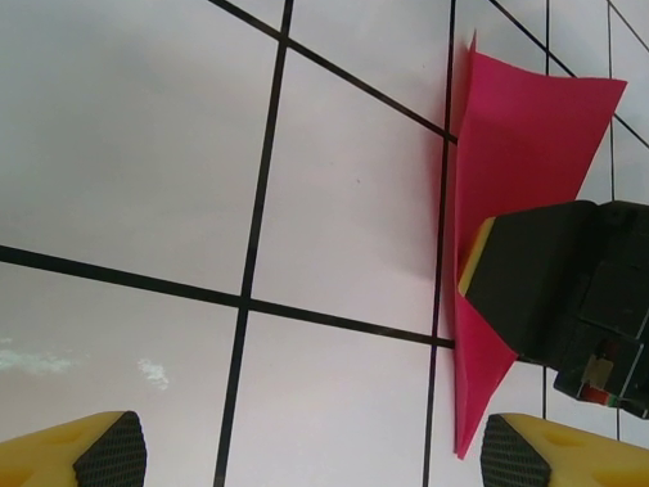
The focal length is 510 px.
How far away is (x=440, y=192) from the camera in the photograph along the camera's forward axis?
24.3cm

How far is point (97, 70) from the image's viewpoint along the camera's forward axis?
14.4 cm

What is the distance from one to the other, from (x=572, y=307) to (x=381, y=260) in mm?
73

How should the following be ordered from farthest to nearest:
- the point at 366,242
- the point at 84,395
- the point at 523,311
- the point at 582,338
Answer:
the point at 366,242
the point at 523,311
the point at 582,338
the point at 84,395

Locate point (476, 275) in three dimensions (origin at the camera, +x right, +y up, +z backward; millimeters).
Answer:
(61, -13, -206)

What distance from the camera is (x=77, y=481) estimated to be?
2.75 inches

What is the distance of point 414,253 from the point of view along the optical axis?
0.740 ft

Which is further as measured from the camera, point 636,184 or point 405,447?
point 636,184

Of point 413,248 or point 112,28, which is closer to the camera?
point 112,28

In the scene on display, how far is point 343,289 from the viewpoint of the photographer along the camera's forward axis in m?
0.20

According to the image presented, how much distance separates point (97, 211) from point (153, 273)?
24mm

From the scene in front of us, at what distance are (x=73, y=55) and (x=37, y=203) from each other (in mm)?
44

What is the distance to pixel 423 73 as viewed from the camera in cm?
24.6

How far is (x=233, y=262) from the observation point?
16.6 centimetres

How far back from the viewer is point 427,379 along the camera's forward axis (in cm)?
22.1

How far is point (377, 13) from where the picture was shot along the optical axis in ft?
0.75

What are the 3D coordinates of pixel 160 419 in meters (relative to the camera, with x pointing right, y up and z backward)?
(-0.047, -0.051, -0.143)

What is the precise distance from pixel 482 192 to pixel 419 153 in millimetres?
39

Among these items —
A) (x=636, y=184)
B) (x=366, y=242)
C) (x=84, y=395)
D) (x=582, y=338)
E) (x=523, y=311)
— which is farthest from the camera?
(x=636, y=184)

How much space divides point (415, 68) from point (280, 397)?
16.3 centimetres

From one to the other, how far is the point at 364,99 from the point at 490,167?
80 millimetres

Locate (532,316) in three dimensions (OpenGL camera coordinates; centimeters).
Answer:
(7.3, -2.6, -18.0)

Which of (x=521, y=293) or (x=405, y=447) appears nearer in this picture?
(x=521, y=293)
